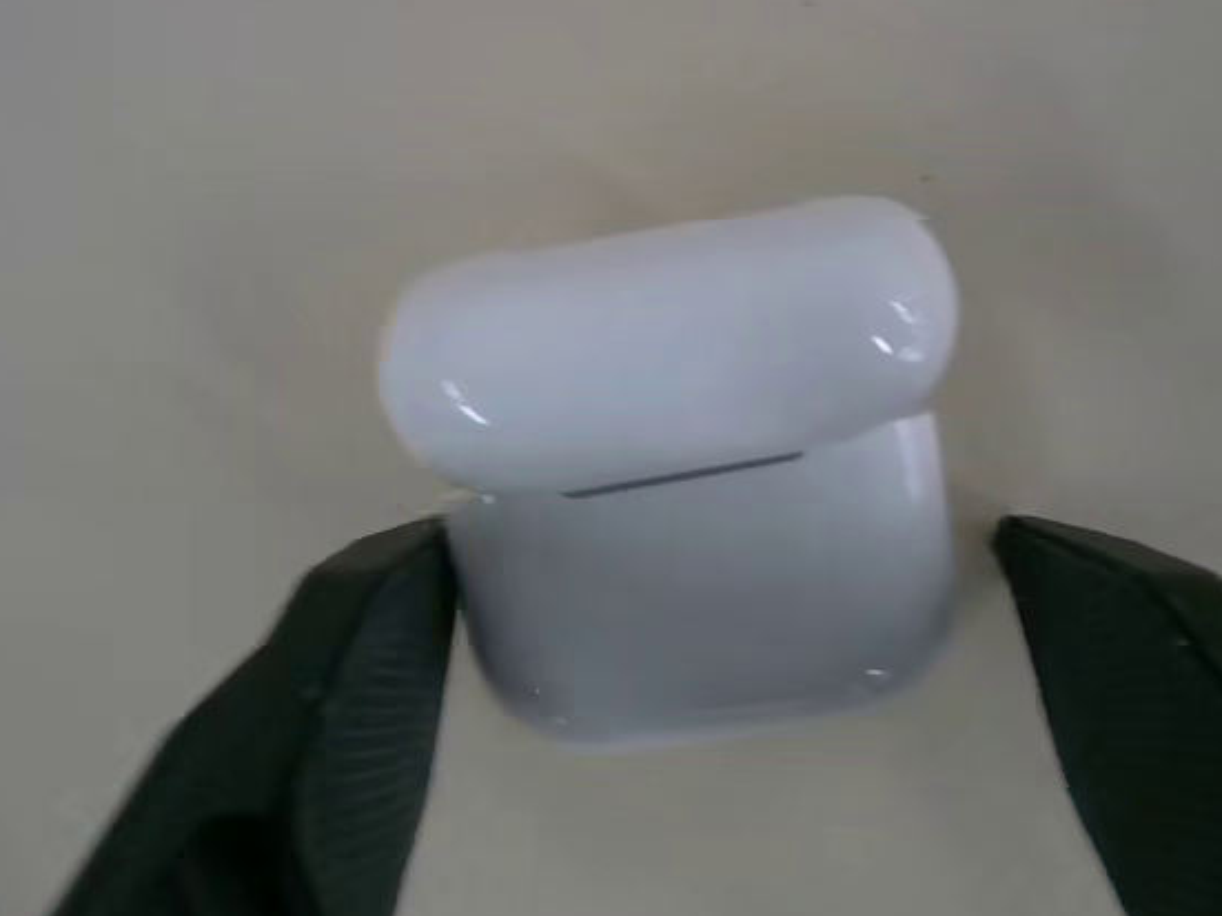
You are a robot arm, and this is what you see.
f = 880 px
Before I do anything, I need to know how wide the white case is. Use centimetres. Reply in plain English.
From the image, the width of the white case is estimated at 4.9 centimetres.
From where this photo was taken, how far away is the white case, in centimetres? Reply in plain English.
The z-distance from the camera to the white case is 7.8 centimetres.
